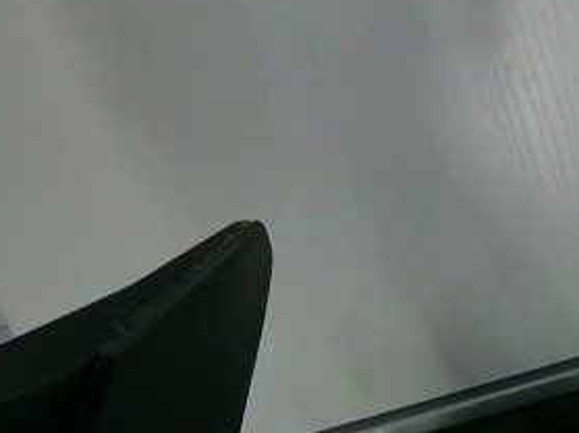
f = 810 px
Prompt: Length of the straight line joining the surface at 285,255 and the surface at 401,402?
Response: 87 mm.

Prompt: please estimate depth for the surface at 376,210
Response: 337 mm.

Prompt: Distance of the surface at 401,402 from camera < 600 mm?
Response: Yes.

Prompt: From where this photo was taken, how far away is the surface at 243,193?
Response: 341 mm.

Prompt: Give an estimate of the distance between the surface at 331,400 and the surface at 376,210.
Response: 93 mm.

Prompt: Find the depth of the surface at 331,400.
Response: 372 mm.

